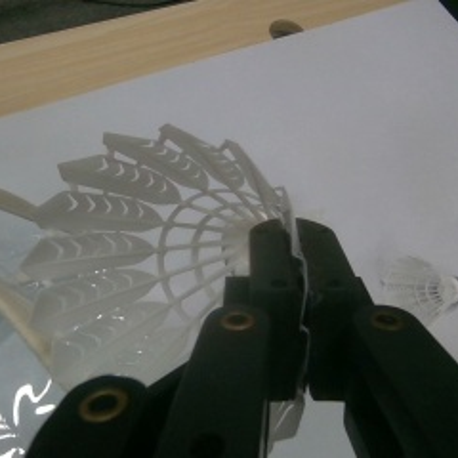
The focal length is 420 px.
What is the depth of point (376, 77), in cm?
50.0
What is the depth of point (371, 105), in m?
0.48
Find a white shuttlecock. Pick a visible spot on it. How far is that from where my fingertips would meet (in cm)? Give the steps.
Where the fingertips would meet: pixel (284, 256), depth ≈ 11.4 cm
White shuttlecock: pixel (426, 291), depth ≈ 39.7 cm
Forward = object depth - fingertip depth = 39.7 - 11.4 = 28.3 cm
Right of the fingertips ≈ 16.1 cm
Down from the fingertips ≈ 5.2 cm
Distance = √(forward² + right² + down²) = √(28.3² + 16.1² + 5.2²) = 33.0 cm
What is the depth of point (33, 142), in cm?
36.0
